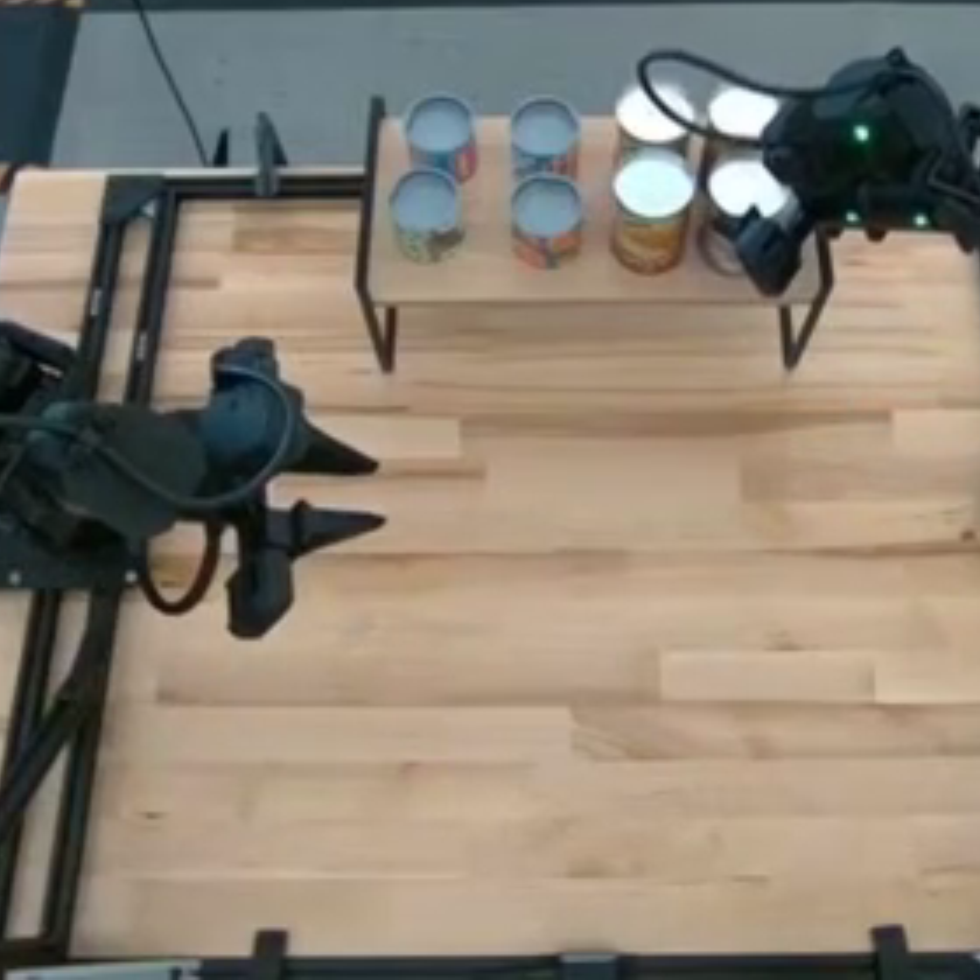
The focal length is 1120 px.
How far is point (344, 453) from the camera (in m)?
0.708
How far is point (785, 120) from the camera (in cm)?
80.0
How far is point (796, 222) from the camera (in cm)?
84.6
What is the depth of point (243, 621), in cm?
61.1
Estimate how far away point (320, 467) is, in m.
0.716
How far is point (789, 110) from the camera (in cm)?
80.3
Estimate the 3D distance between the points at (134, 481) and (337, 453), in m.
0.182
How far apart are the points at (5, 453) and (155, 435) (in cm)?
8.3
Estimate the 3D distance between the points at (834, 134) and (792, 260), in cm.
9.7
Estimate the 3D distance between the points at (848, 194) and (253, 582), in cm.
49.0
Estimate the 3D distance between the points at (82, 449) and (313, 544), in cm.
18.6
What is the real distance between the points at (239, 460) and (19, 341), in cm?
12.8
